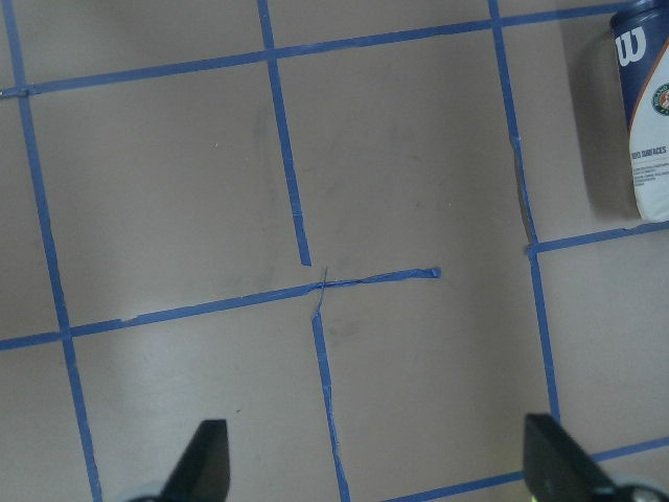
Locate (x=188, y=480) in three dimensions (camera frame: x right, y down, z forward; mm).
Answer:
(-34, 53, 112)

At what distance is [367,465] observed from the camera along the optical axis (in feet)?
1.676

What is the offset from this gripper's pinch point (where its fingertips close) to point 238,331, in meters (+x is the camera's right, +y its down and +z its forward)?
(-0.111, 0.022, 0.333)

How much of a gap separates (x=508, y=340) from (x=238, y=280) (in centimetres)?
29.1

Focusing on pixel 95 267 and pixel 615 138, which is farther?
pixel 615 138

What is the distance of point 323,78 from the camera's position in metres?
0.491

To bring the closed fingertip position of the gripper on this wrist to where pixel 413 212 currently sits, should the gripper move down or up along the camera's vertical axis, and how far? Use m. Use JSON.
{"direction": "up", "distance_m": 0.099}

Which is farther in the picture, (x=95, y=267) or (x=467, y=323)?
(x=467, y=323)

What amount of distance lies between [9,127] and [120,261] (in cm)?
16.6

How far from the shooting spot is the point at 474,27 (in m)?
0.502

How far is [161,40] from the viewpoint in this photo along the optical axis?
1.559 feet

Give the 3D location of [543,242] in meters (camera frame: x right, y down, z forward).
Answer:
(0.221, -0.011, 0.518)

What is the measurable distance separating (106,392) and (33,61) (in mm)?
331

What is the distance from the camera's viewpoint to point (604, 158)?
20.46 inches

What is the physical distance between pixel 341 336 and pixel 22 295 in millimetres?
317

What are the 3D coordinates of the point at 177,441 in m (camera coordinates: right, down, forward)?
(-0.161, 0.192, 0.492)

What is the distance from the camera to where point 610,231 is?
0.524 meters

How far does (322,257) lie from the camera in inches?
19.60

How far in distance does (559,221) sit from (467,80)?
0.178 meters

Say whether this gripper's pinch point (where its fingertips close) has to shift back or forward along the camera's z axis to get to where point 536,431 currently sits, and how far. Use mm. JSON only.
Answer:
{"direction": "back", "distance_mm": 25}

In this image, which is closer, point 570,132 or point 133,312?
point 133,312

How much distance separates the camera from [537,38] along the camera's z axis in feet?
1.668

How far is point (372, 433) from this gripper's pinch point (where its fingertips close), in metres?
0.374

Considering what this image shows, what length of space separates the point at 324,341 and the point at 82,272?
9.84 inches

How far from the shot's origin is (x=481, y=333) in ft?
1.692
